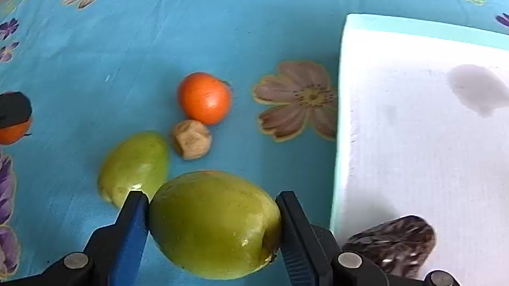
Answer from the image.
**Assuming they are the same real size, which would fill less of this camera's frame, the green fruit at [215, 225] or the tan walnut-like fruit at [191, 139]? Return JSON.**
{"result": "the tan walnut-like fruit"}

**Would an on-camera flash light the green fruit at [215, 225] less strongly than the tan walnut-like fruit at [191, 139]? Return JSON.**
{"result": "no"}

